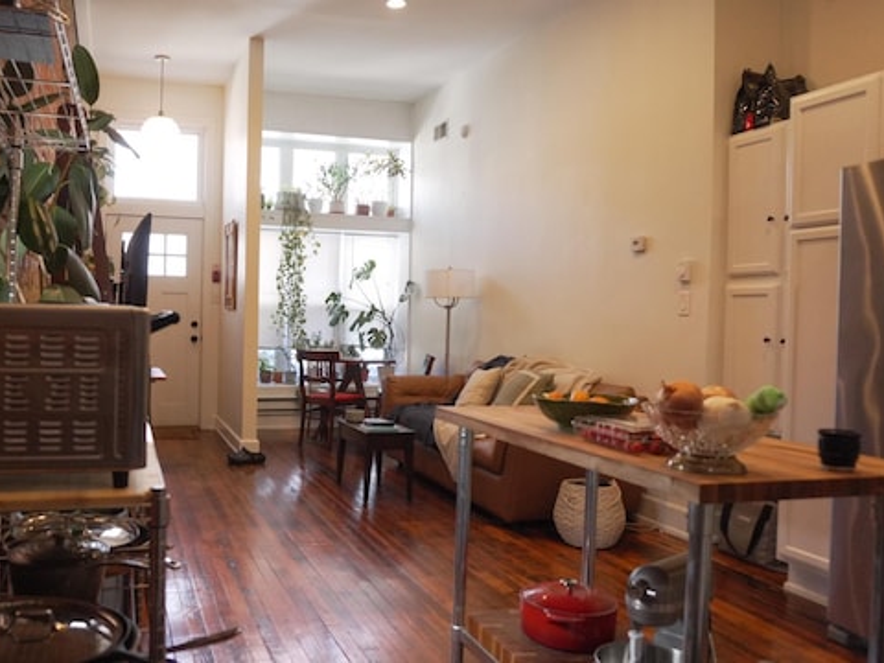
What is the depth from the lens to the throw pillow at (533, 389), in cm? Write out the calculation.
Edge pixels: (515, 403), (554, 376)
Real span parallel to the image plane ~ 28.0 cm
Span in the image = sqrt((554 - 515)**2 + (403 - 376)**2) = 47 px
Focal length ~ 780 px
Distance = focal length * real span / span in the image = 780 * 28.0 / 47 = 464.7 cm
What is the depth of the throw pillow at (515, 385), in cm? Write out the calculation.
Edge pixels: (527, 370), (497, 406)
Real span parallel to the image plane ~ 29.0 cm
Span in the image = sqrt((527 - 497)**2 + (406 - 370)**2) = 47 px
Distance = focal length * real span / span in the image = 780 * 29.0 / 47 = 481.3 cm
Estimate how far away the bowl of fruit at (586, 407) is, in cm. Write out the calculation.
Edge pixels: (536, 402), (637, 405)
Real span parallel to the image plane ~ 24.5 cm
Span in the image = sqrt((637 - 536)**2 + (405 - 402)**2) = 101 px
Distance = focal length * real span / span in the image = 780 * 24.5 / 101 = 189.2 cm
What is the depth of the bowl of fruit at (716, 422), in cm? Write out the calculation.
Edge pixels: (645, 402), (782, 410)
Real span parallel to the image plane ~ 24.9 cm
Span in the image = sqrt((782 - 645)**2 + (410 - 402)**2) = 137 px
Distance = focal length * real span / span in the image = 780 * 24.9 / 137 = 141.8 cm
